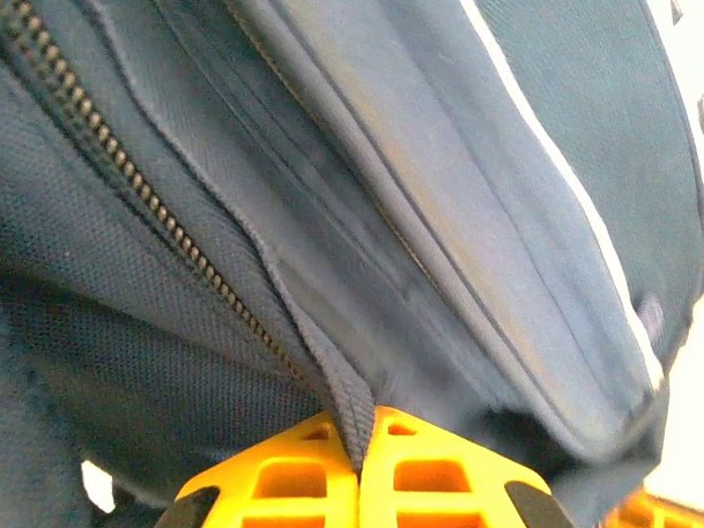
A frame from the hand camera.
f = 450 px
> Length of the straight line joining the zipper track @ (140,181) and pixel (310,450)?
4.9 cm
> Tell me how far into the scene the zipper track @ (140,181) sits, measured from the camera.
6.6 cm
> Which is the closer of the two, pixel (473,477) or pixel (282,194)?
pixel (473,477)
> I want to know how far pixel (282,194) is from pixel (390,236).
2.6 cm
